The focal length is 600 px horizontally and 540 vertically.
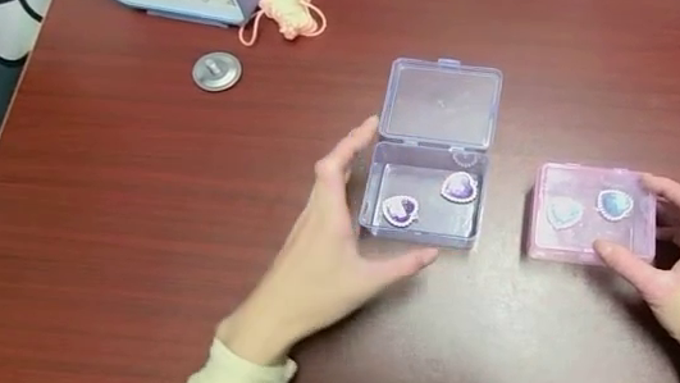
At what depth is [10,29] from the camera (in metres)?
0.660

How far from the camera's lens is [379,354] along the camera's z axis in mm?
500

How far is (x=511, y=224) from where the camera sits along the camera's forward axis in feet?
1.704

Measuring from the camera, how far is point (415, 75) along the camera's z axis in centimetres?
52.4

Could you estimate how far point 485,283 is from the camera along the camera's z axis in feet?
1.658

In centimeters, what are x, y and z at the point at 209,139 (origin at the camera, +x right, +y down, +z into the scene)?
(-12.1, -5.5, 60.2)

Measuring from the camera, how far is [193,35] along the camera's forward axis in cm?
64.4

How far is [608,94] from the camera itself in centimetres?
54.7

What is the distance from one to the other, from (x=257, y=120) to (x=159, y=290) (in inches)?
7.52

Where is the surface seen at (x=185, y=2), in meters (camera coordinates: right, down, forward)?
(-0.151, -0.210, 0.635)

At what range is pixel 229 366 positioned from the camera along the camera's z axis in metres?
0.422

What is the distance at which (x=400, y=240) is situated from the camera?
0.530 m

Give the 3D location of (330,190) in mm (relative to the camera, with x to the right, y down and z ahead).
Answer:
(-6, -1, 423)
